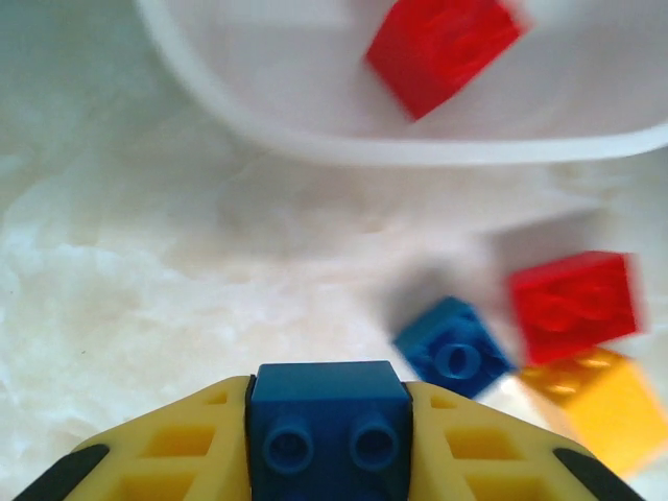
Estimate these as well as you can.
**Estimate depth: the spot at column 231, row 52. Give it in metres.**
0.15 metres

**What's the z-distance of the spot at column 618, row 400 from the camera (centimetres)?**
15 centimetres

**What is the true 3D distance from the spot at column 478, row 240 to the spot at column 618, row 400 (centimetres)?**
8 centimetres

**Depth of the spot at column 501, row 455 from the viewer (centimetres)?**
7 centimetres

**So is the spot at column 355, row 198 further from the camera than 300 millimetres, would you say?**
no

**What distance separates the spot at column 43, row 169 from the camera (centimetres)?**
15 centimetres

